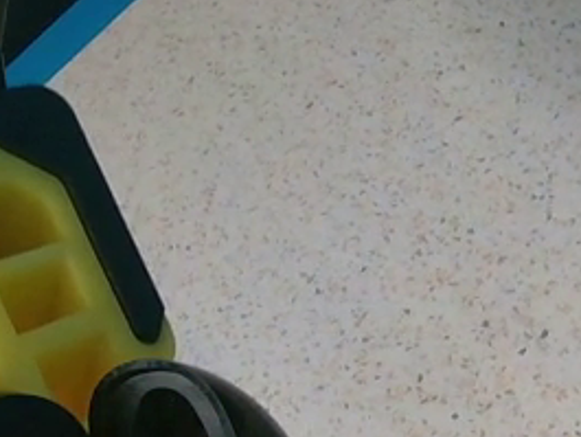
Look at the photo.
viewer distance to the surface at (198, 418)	9 cm.
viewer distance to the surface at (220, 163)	52 cm.
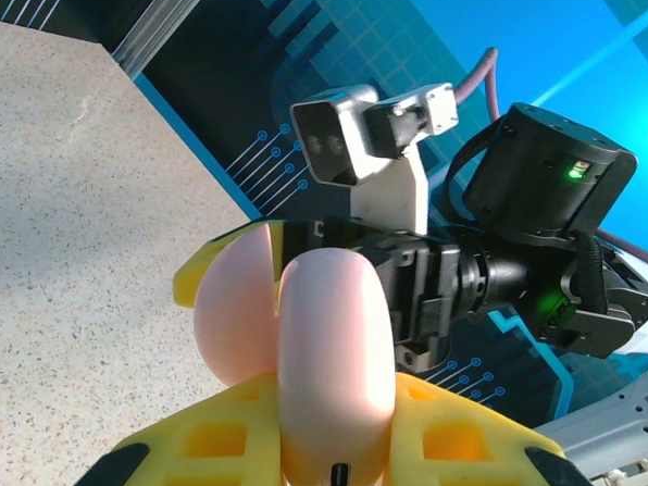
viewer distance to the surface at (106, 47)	70 cm.
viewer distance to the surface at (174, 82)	75 cm.
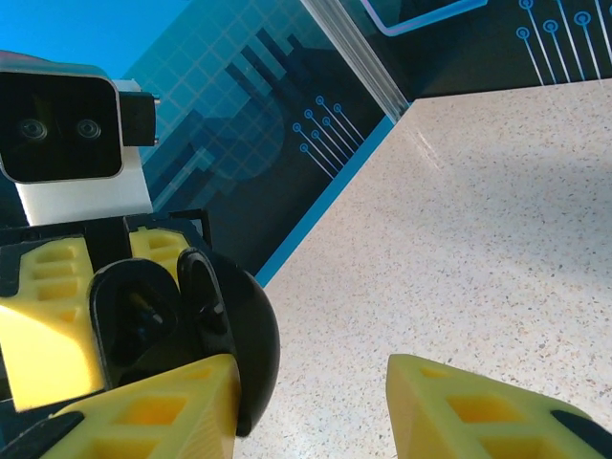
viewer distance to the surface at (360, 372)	44 cm.
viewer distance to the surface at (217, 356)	9 cm.
